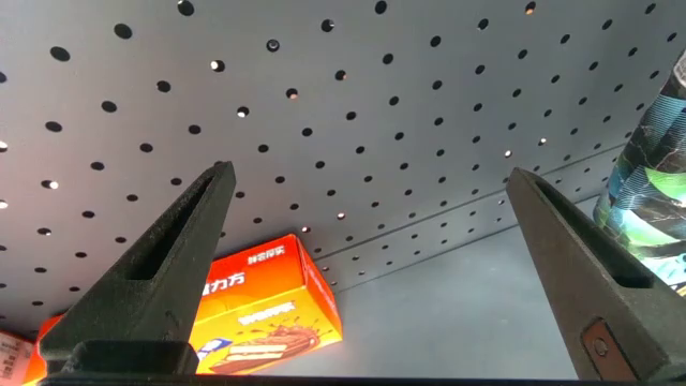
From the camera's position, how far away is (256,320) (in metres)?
0.209

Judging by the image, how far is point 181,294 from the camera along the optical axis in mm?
87

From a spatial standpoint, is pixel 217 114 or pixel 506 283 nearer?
pixel 217 114

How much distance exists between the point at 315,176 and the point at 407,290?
138mm

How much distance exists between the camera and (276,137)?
177 millimetres

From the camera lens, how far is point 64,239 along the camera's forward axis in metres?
0.177

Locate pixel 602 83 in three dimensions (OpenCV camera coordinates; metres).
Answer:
(0.164, -0.072, 0.224)

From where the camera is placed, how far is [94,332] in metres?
0.066

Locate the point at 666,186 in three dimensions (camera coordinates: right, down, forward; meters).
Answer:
(0.152, -0.005, 0.166)

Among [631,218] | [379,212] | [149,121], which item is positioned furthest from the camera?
[379,212]

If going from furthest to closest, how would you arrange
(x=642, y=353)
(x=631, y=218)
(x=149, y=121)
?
(x=631, y=218)
(x=149, y=121)
(x=642, y=353)

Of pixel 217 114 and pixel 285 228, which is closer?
pixel 217 114

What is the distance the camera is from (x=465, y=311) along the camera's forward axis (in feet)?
0.875

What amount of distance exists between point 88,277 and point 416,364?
0.215 meters

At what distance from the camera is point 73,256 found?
0.185m

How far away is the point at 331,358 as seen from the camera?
260mm

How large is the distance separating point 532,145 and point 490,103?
0.195 ft

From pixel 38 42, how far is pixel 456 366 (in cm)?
27.8

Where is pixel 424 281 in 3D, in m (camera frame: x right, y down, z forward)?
(0.066, 0.069, 0.288)

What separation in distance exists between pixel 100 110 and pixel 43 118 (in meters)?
0.020

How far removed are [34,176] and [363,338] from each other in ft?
0.726

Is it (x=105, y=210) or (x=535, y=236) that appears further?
(x=105, y=210)

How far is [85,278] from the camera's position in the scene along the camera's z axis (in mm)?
198
